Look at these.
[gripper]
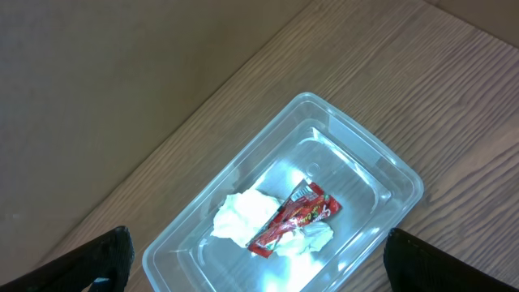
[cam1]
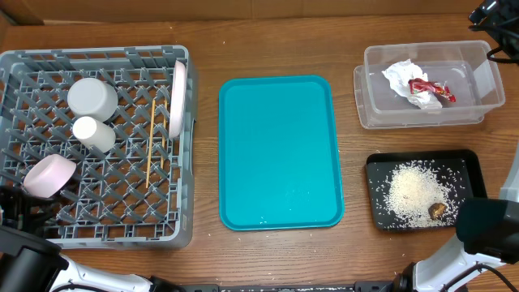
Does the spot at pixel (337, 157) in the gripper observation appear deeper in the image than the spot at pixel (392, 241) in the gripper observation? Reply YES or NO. YES
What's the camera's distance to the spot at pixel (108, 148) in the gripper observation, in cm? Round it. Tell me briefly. 42 cm or so.
